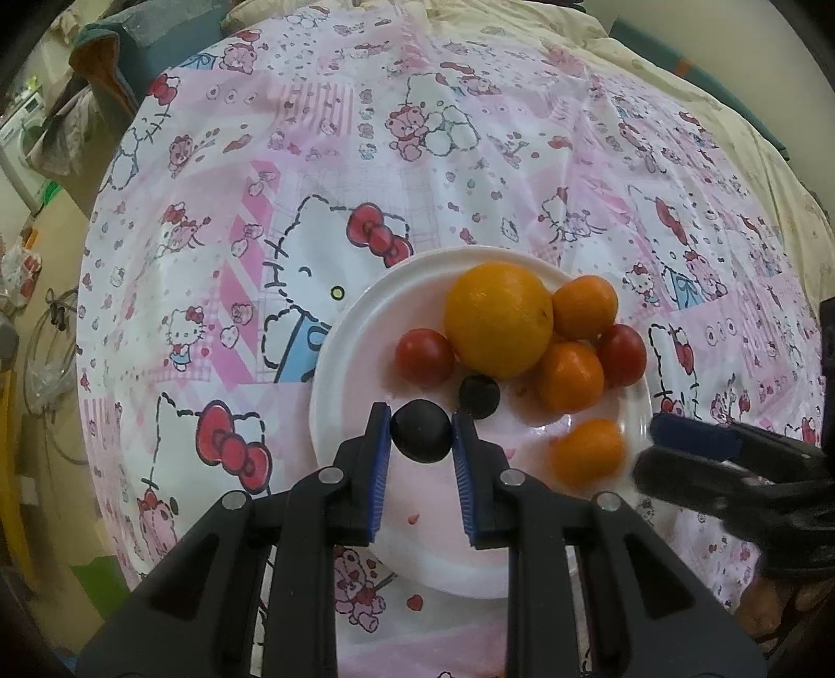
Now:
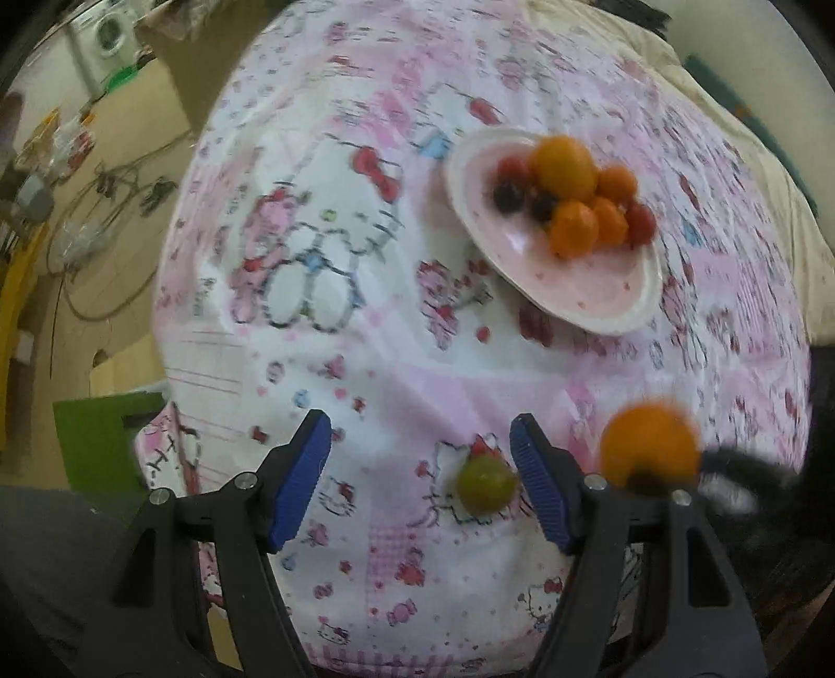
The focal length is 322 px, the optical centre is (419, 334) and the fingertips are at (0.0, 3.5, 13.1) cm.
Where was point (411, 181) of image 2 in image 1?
[277, 439]
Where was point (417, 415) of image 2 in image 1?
out of view
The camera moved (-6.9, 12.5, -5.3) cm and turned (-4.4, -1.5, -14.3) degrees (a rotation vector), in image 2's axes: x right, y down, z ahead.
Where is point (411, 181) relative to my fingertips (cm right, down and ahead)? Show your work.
Match in image 1: (277, 439)
Lens distortion: too large to triangulate
Depth by eye ≈ 20.0 cm
Right of the camera ≈ -0.5 cm
Down from the camera ≈ -10.4 cm
Offset = (right, down, depth) - fingertips = (-0.5, -10.4, 20.0) - (0.0, 3.5, 13.1) = (-0.5, -13.9, 6.9) cm
Between the fingers? no
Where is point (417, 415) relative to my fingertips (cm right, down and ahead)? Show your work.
Match in image 1: out of view, so can't triangulate
Depth by eye ≈ 15.6 cm
Right of the camera = (x - centre x) * depth / focal length = (417 - 419) * 15.6 / 322 = -0.1 cm
Down from the camera = (y - centre y) * depth / focal length = (415 - 334) * 15.6 / 322 = 3.9 cm
Offset = (right, down, depth) - fingertips = (-0.1, 3.9, 15.6) - (0.0, 3.5, 13.1) = (-0.1, 0.4, 2.5) cm
Between the fingers? no
